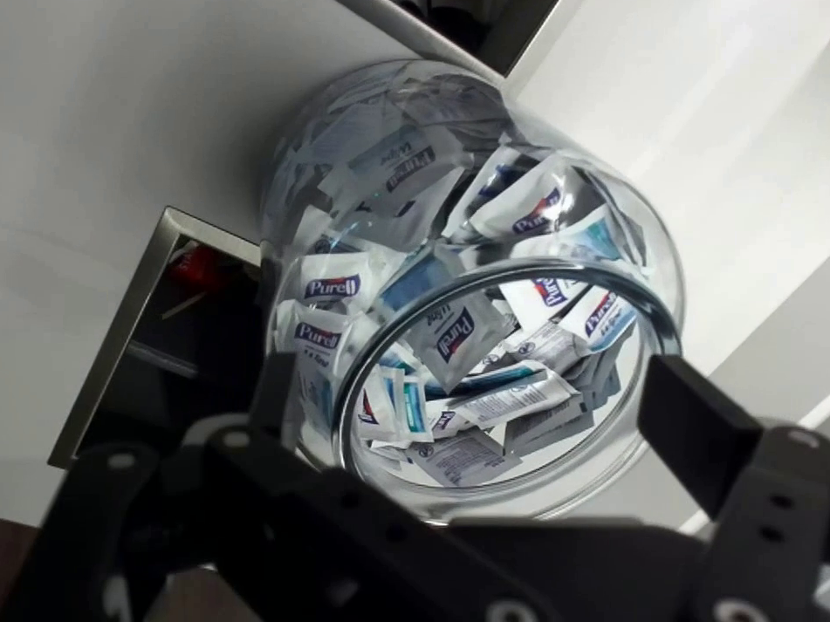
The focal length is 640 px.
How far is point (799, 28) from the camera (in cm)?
46.8
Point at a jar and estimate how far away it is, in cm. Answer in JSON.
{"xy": [473, 267], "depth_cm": 24.8}
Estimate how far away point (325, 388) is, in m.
0.310
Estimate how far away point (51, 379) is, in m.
0.540
